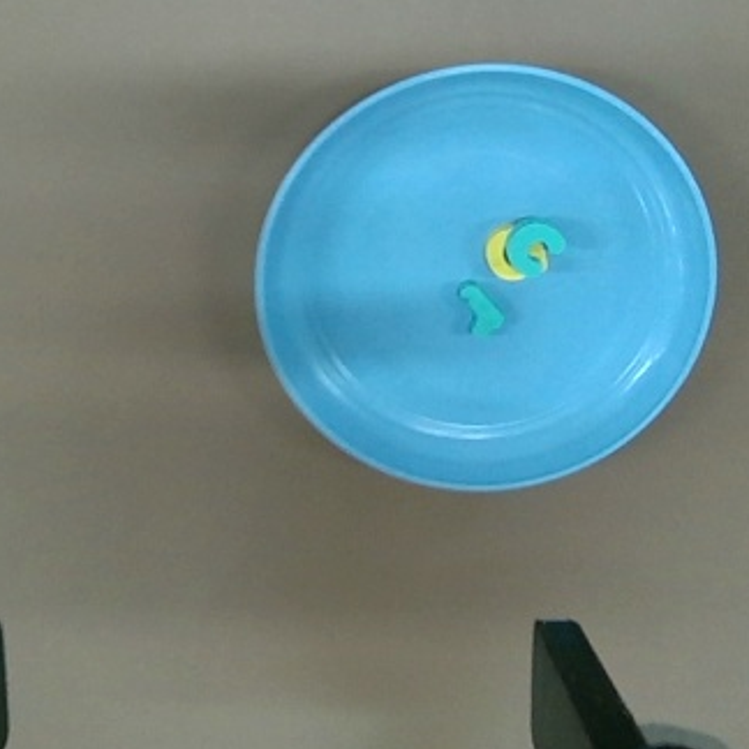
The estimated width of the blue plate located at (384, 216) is 19.7 centimetres.
